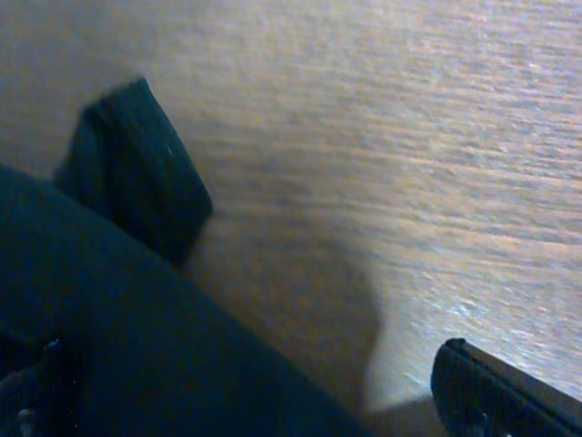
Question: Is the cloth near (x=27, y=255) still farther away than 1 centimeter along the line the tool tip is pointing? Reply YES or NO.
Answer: YES

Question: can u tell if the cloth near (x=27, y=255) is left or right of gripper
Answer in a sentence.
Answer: The side of the gripper that the cloth near (x=27, y=255) is on is the left.

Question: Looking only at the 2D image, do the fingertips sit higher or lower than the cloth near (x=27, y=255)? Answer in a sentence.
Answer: The fingertips are lower in the 2D image.

